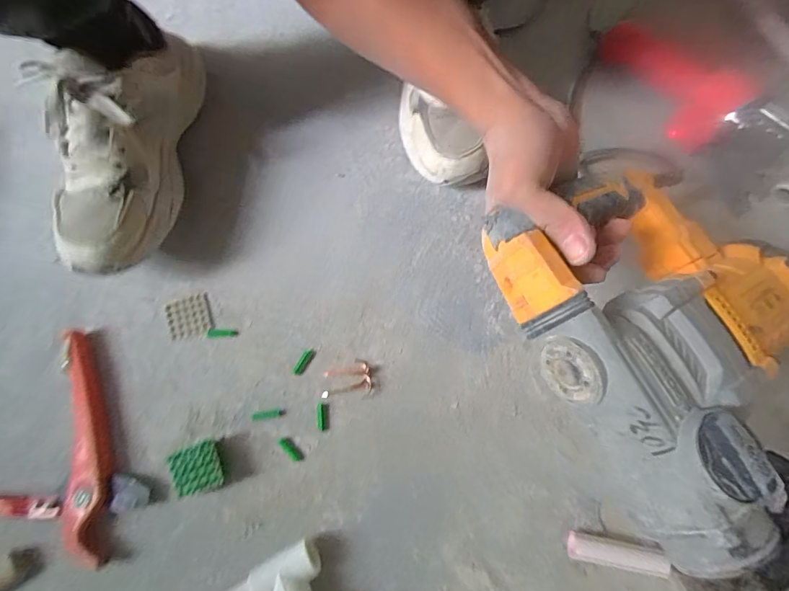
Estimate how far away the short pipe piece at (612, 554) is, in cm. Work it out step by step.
Edges: (566, 544), (671, 565)
Actual size ≈ 9.1 cm
Apparent size = sqrt((671 - 566)^2 + (565 - 544)^2) = 107 px
Focal length ≈ 430 px
Distance = focal length * actual size / apparent size = 430 * 9.1 / 107 = 36.6 cm
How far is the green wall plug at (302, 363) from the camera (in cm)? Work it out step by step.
Edges: (312, 349), (295, 375)
Actual size ≈ 3.1 cm
Apparent size = sqrt((312 - 295)^2 + (375 - 349)^2) = 31 px
Distance = focal length * actual size / apparent size = 430 * 3.1 / 31 = 43.0 cm
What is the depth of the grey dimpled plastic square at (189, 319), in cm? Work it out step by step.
Edges: (166, 324), (211, 311)
Actual size ≈ 4.9 cm
Apparent size = sqrt((211 - 166)^2 + (324 - 311)^2) = 47 px
Distance = focal length * actual size / apparent size = 430 * 4.9 / 47 = 44.8 cm
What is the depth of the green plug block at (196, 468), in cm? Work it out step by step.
Edges: (169, 475), (222, 461)
Actual size ≈ 5.0 cm
Apparent size = sqrt((222 - 169)^2 + (475 - 461)^2) = 55 px
Distance = focal length * actual size / apparent size = 430 * 5.0 / 55 = 39.1 cm
